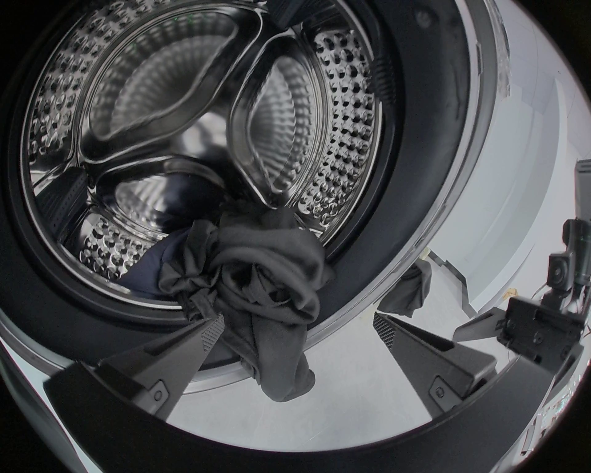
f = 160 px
Guess how far point (170, 192) is from the lens. A rough figure will do. The depth is 26 cm.
Guess how far point (323, 357) is from the lens. A rough figure will do. The depth is 42 cm.
Guess how far point (344, 377) is from the lens. A rough figure will do. The depth is 37 cm.
Guess how far point (404, 122) is from the lens. A rough figure will do. The depth is 9 cm.
